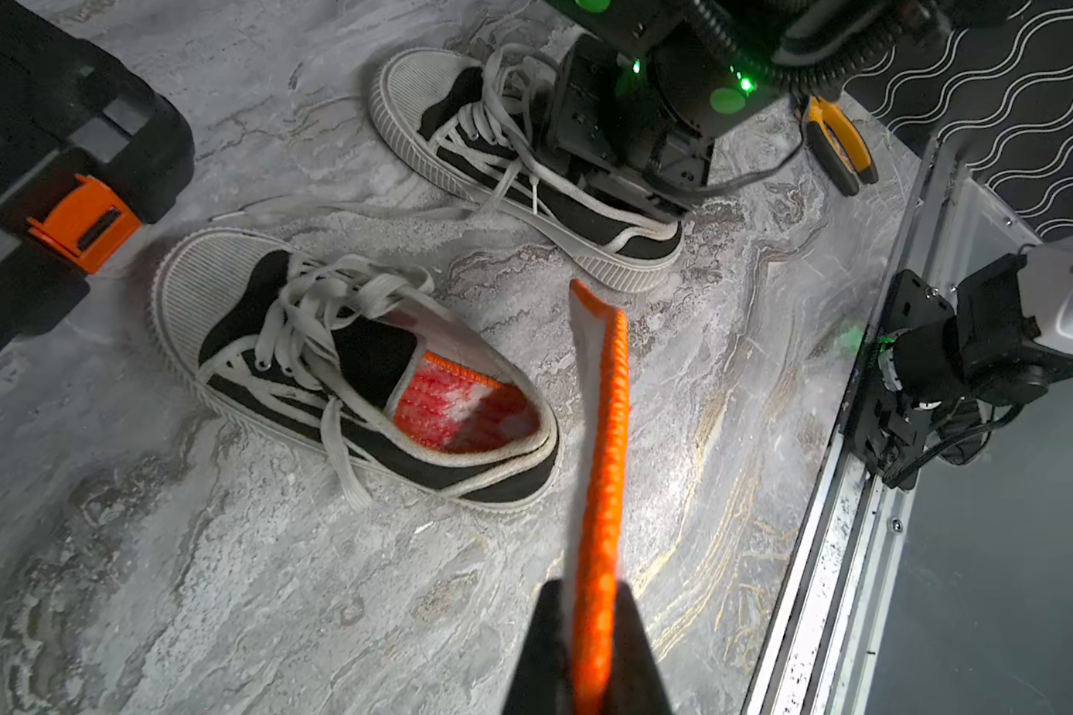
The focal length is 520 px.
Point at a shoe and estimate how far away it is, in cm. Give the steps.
Pixel: (322, 352)
Endpoints: (177, 245), (542, 491)
Apparent span = √((542 - 177)² + (491 - 245)²) = 440 px
Actual span ≈ 23.1 cm
Depth = focal length × actual span / apparent span = 520 × 23.1 / 440 = 27.3 cm
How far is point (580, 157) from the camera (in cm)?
33.9
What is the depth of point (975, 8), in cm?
17.6
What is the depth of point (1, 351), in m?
0.27
